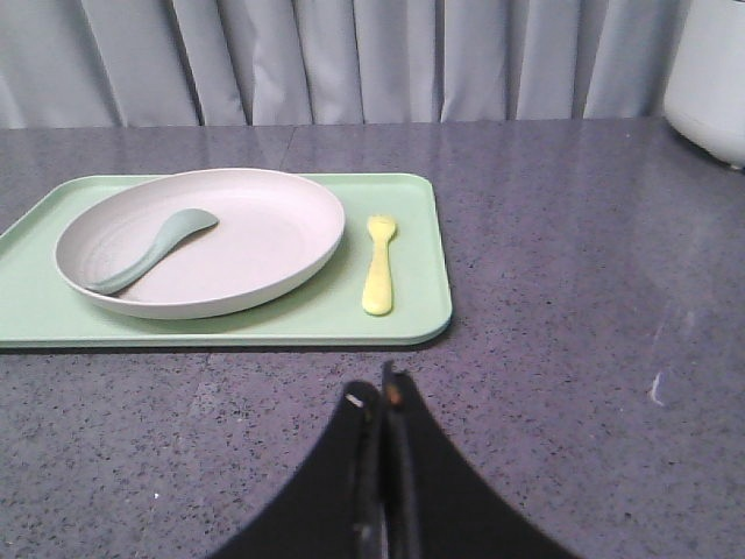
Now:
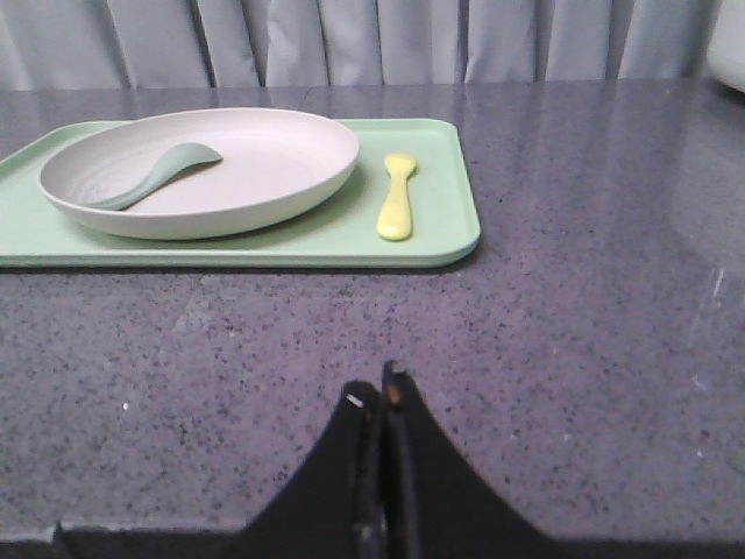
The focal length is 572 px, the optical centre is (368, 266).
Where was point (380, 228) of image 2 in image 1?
[364, 302]
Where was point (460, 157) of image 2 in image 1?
[436, 220]
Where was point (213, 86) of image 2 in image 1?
[202, 124]
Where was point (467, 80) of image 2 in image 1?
[443, 119]
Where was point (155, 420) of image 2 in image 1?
[182, 510]
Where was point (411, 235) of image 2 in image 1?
[392, 309]
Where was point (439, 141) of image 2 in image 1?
[416, 197]
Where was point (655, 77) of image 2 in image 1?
[618, 116]
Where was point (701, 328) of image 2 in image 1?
[634, 408]
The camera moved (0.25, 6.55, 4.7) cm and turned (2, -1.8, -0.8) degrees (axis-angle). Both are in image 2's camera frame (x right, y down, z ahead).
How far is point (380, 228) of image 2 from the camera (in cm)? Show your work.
In image 1: (364, 302)
Lens distortion: small
Without the rotation = (364, 302) rotated by (-2, 1.8, 0.8) degrees = (381, 322)
Shift in y = 322 - 228 = 94 px
Pixels from centre = 322 - 266 = 56 px
Depth = (focal length · move down - pixels from centre · move ahead) / shift = (572 · 6.55 - 56 · 4.7) / 94 = (3746.6 - 263.2) / 94 = 3483.4 / 94 = 37.1 cm
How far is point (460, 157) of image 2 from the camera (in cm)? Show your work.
In image 1: (436, 220)
Lens distortion: small
Without the rotation = (436, 220) rotated by (-2, 1.8, 0.8) degrees = (455, 241)
Shift in y = 241 - 157 = 84 px
Pixels from centre = 241 - 266 = -25 px
Depth = (focal length · move down - pixels from centre · move ahead) / shift = (572 · 6.55 - (-25) · 4.7) / 84 = (3746.6 - (-117.5)) / 84 = 3864.1 / 84 = 46.0 cm
